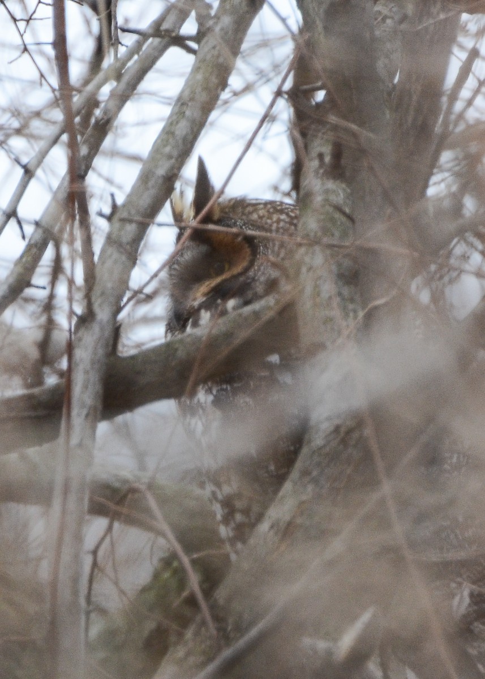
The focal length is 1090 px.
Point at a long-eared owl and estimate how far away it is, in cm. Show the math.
Pixel: (256, 370)
Edges: (202, 160), (237, 549)
Span in pixels = √((237 - 202)² + (549 - 160)²) = 391 px
Actual span ≈ 34.5 cm
Depth = focal length × actual span / span in pixels = 1090 × 34.5 / 391 = 96.2 cm
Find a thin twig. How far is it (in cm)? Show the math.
Pixel: (180, 559)
Edges: (142, 485), (216, 637)
Span in pixels = √((216 - 142)² + (637 - 485)²) = 169 px
Actual span ≈ 10.4 cm
Depth = focal length × actual span / span in pixels = 1090 × 10.4 / 169 = 67.1 cm
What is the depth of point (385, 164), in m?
0.81
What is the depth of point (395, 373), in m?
0.74
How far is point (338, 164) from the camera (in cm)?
82.3
